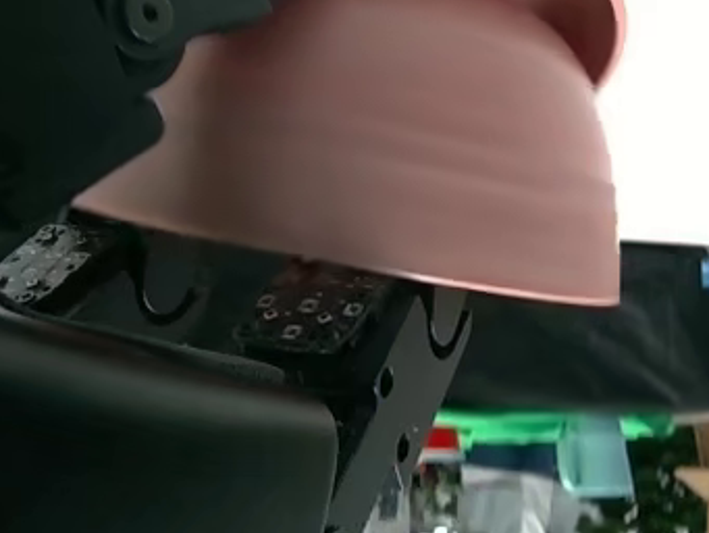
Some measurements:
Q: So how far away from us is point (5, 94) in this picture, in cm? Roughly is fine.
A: 8 cm.
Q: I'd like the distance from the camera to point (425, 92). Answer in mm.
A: 127 mm.
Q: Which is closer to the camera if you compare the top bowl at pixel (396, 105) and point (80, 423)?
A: Point (80, 423).
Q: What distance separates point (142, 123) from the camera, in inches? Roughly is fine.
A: 4 in.
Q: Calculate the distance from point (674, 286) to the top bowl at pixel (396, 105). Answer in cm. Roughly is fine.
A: 93 cm.
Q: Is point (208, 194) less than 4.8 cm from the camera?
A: No.
